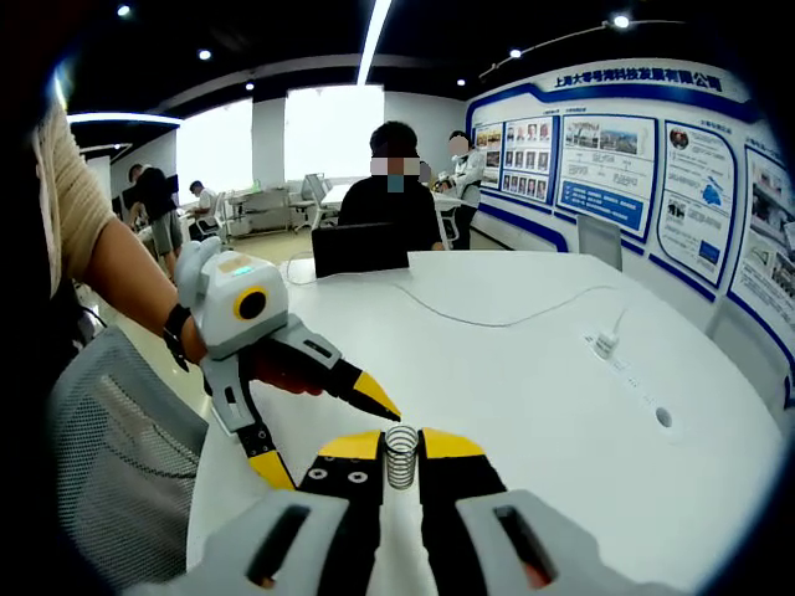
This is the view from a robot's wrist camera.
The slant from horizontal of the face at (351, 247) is 80 degrees.
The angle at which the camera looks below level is 28 degrees.
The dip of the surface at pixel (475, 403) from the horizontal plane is 0 degrees.
